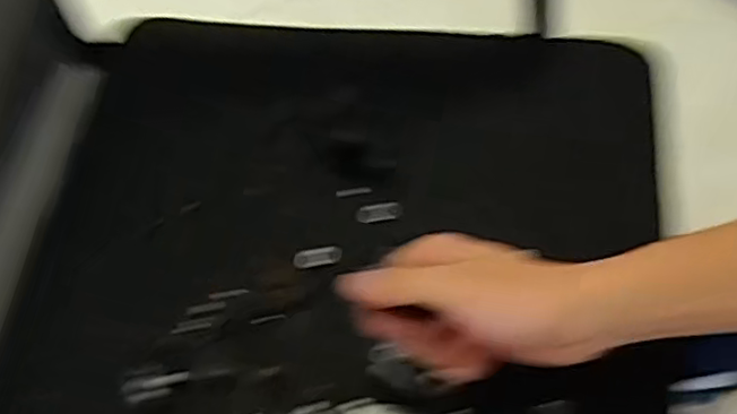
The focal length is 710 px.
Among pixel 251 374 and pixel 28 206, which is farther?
pixel 28 206

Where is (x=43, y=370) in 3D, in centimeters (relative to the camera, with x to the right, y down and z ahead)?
(-25.7, 12.9, 56.7)

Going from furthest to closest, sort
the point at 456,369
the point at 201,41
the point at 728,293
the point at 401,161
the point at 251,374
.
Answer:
the point at 201,41
the point at 401,161
the point at 251,374
the point at 456,369
the point at 728,293

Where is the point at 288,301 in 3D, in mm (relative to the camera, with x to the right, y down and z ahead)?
(-52, 62, 465)

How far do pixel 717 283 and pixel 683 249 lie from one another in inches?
0.86

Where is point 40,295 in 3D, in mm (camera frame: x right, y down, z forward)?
(-262, 71, 571)

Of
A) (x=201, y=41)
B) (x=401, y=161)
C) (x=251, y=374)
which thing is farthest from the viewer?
(x=201, y=41)

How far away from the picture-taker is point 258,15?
116.2 cm

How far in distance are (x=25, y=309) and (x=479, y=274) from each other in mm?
401

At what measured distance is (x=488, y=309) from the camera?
339mm

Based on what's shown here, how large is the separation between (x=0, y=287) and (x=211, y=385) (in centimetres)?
23.7

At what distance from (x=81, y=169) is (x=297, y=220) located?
199 millimetres

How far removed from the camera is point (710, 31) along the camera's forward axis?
1030mm

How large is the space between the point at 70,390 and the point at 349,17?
768 mm

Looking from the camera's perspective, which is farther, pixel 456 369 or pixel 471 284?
pixel 456 369

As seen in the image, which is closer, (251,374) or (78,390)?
(251,374)

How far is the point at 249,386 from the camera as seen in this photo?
0.44m

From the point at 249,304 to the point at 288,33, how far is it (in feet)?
0.73

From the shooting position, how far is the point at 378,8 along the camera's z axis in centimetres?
113.1

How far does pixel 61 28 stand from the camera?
58.7 centimetres

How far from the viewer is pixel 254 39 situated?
55.1 cm

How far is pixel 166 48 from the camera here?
0.56 metres

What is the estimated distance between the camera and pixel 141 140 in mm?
548
